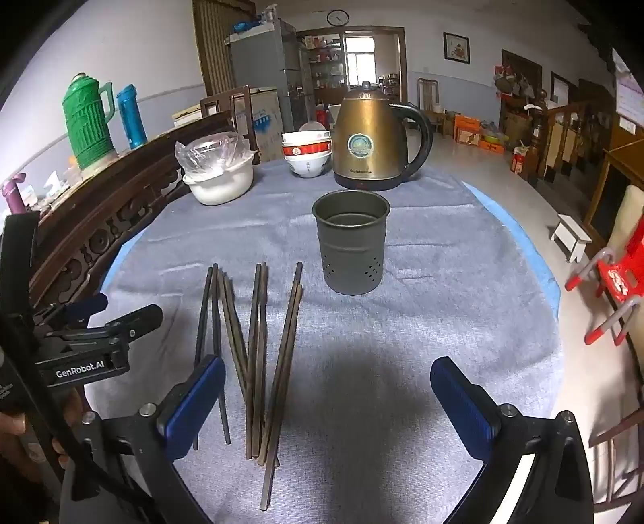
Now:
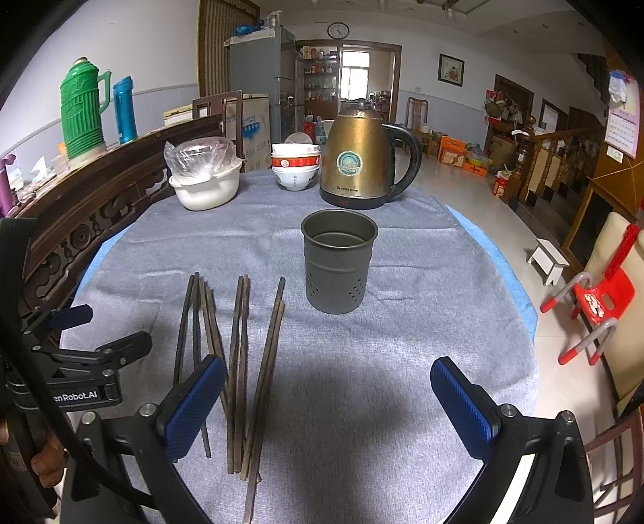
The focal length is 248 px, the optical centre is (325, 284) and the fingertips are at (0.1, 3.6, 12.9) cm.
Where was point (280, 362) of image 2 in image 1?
[299, 346]
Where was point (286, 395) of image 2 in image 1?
[305, 378]
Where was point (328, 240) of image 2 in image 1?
[341, 221]
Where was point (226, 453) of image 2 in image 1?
[245, 439]
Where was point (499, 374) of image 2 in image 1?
[523, 351]
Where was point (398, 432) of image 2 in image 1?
[418, 414]
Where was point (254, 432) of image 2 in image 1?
[273, 417]
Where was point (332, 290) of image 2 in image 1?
[348, 270]
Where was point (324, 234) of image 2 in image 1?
[337, 216]
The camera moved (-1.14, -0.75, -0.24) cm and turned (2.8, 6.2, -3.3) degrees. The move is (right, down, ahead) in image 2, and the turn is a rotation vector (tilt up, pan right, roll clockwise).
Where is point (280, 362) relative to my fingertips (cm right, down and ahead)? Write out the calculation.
In image 1: (299, 346)
Lens distortion: too large to triangulate
Depth ≈ 24.7 cm
Right of the camera ≈ -4.8 cm
Down from the camera ≈ 8.1 cm
From the fingertips = (right, down, depth) − fingertips = (-4.8, 8.1, 24.7) − (0.1, 3.6, 12.9) = (-4.9, 4.5, 11.8) cm
Is that point where the fingertips would close? no
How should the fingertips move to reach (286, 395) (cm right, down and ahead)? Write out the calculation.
In image 1: (305, 378)
Lens distortion: too large to triangulate
Depth ≈ 22.2 cm
Right of the camera ≈ -3.8 cm
Down from the camera ≈ 10.8 cm
From the fingertips = (right, down, depth) − fingertips = (-3.8, 10.8, 22.2) − (0.1, 3.6, 12.9) = (-3.9, 7.2, 9.3) cm
Is that point where the fingertips would close? no
